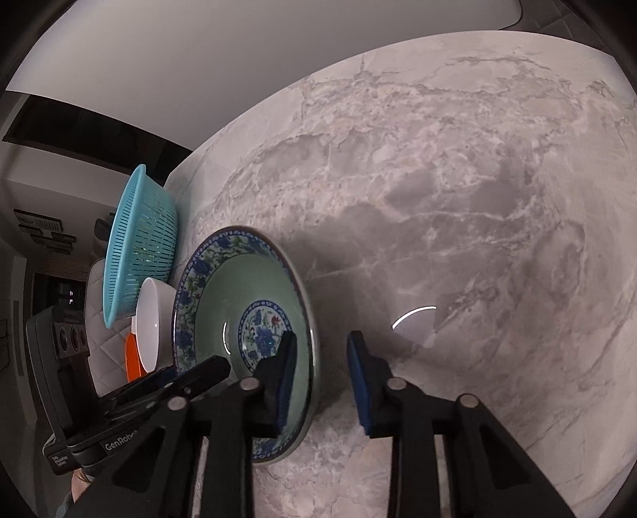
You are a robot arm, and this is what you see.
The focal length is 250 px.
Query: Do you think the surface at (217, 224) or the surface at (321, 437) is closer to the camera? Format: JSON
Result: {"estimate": "surface at (321, 437)"}
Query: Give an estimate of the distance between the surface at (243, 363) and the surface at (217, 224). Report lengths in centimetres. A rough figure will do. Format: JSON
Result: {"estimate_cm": 15}
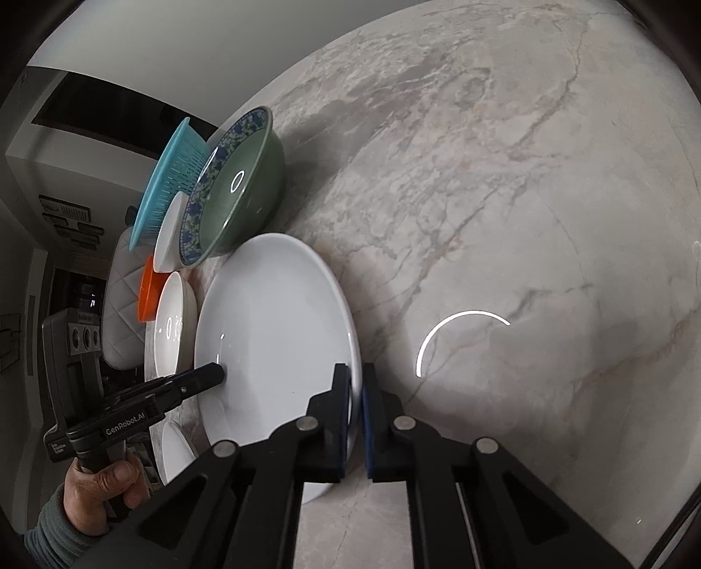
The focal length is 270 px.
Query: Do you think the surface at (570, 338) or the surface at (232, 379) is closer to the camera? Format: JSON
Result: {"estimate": "surface at (570, 338)"}
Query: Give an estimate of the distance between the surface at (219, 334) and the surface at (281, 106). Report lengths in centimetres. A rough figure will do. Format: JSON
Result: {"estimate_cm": 28}
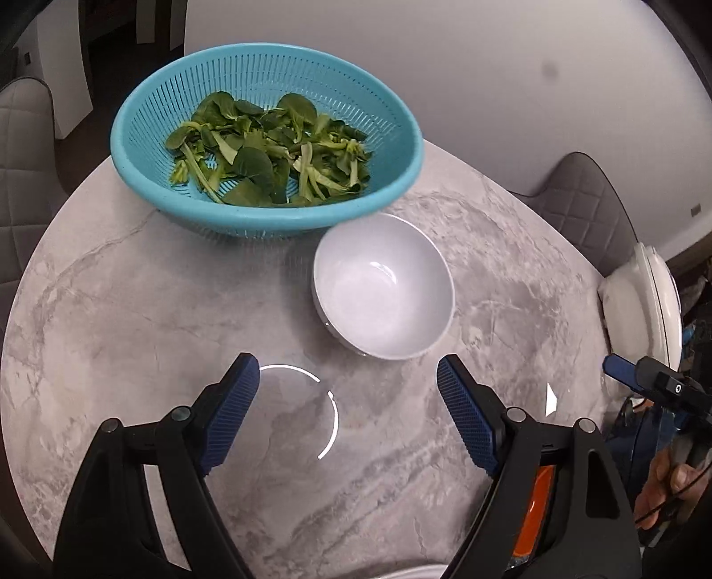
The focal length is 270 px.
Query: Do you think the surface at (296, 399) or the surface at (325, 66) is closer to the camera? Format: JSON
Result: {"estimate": "surface at (296, 399)"}
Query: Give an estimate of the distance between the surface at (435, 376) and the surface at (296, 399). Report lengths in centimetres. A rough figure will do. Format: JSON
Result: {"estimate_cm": 14}
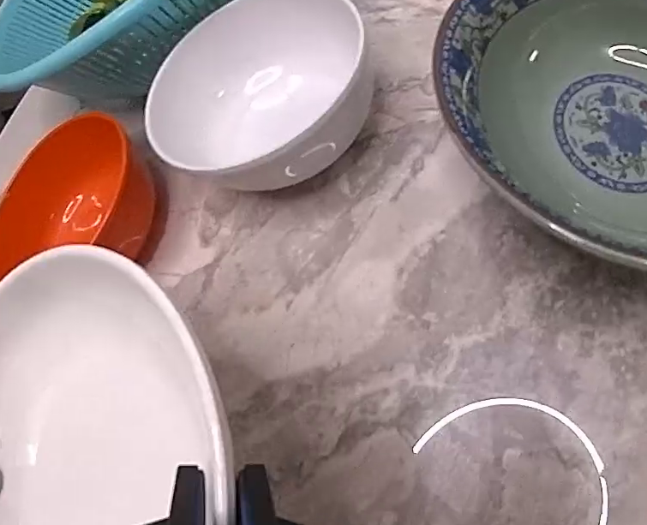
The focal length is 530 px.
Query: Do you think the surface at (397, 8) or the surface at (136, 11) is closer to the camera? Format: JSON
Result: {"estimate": "surface at (136, 11)"}
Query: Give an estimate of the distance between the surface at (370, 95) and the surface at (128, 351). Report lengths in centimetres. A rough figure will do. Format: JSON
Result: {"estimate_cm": 14}
